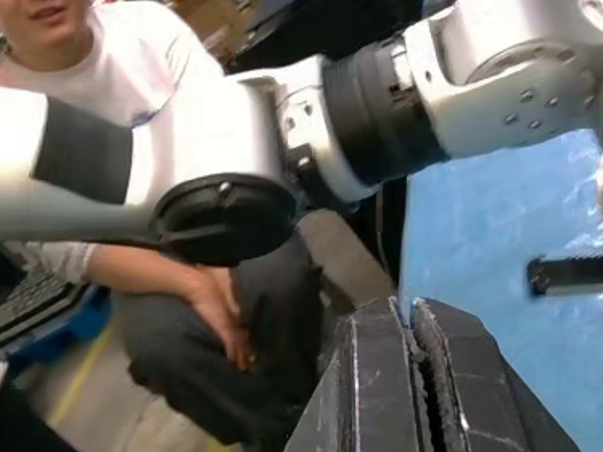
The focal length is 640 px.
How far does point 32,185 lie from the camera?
26.3cm

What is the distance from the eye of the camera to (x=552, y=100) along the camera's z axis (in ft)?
0.799

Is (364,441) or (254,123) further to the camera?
(254,123)

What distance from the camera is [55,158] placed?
0.873 feet

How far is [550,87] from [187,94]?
0.150m

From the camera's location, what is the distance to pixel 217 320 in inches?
37.20

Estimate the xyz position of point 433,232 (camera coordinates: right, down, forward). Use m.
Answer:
(0.095, 0.005, 0.455)

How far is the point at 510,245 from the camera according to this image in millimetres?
394

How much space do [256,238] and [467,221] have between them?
0.691ft

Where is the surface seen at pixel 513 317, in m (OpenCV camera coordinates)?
(0.119, 0.051, 0.348)

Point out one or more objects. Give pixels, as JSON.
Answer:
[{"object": "person", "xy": [131, 79]}]

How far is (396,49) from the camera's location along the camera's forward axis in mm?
266

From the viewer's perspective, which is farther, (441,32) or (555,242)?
(555,242)

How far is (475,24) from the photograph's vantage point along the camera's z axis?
24.4 centimetres

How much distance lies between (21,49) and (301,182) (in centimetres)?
81.0

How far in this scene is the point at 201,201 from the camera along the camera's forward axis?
0.852 feet

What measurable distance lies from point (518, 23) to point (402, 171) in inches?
2.92

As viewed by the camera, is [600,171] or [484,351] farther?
[600,171]
